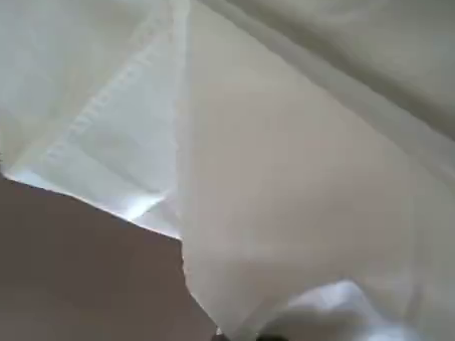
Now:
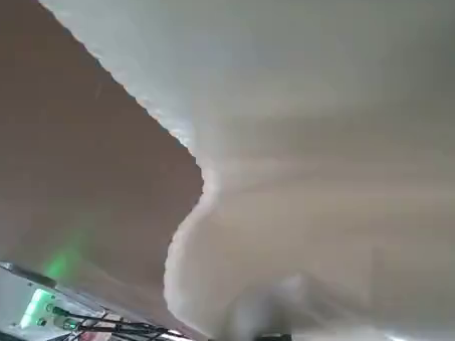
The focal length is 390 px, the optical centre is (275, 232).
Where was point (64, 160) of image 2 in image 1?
[96, 338]
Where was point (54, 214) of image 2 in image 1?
out of view
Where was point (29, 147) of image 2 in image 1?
[81, 330]
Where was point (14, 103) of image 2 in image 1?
[85, 315]
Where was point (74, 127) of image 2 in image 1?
[108, 328]
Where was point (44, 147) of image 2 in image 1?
[89, 331]
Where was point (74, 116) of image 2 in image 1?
[110, 324]
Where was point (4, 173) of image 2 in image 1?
[56, 337]
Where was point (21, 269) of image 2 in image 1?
out of view
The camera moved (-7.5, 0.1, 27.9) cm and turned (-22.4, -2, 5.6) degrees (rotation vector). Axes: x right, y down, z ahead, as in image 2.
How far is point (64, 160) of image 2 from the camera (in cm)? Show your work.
Match in image 1: (96, 338)
Lens distortion: small
With the camera's turn undone = (96, 338) rotated by (22.4, 2, -5.6) degrees = (121, 198)
Parallax in x = 121 − 64 = 57 px
Pixels from centre = 121 − 275 = -154 px
Depth = (focal length × move right − pixels from centre × move ahead) ÷ parallax = (390 × (-7.5) − (-154) × 27.9) ÷ 57 = (-2925 − (-4296.6)) ÷ 57 = 1371.6 ÷ 57 = 24.1 cm
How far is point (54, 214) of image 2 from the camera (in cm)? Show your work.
Match in image 1: out of view, so can't triangulate
Estimated depth ≈ 34.7 cm
